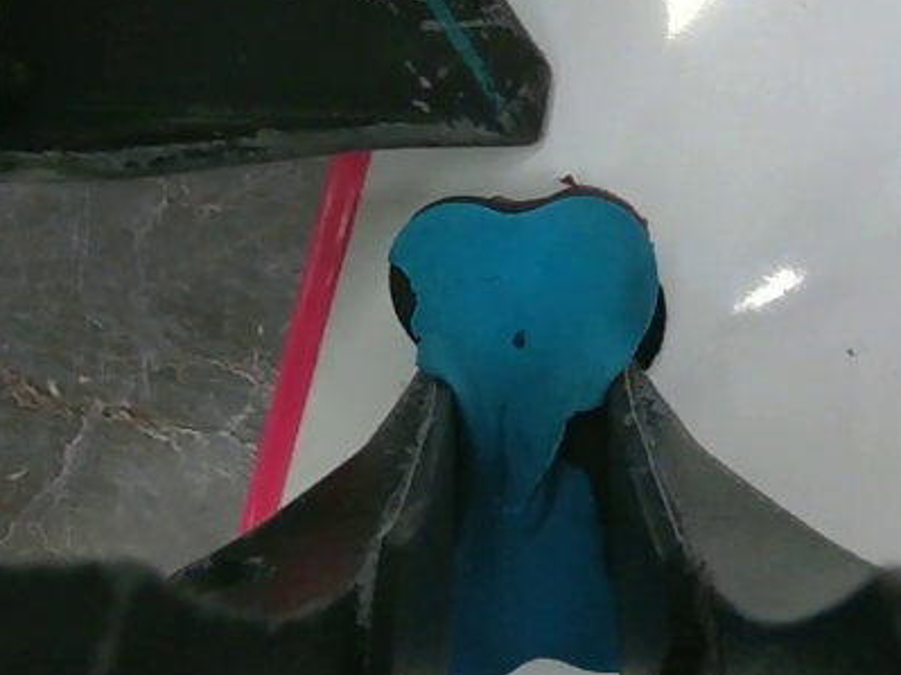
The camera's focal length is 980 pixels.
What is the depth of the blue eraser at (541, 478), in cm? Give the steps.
Real span ≈ 6.2 cm
Endpoints: (519, 203), (557, 659)
Apparent span = √((557 − 519)² + (659 − 203)²) = 458 px
Depth = focal length × real span ÷ apparent span = 980 × 6.2 ÷ 458 = 13.3 cm
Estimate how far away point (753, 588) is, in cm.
7.1
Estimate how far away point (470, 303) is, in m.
0.133
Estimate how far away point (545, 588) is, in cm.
13.1
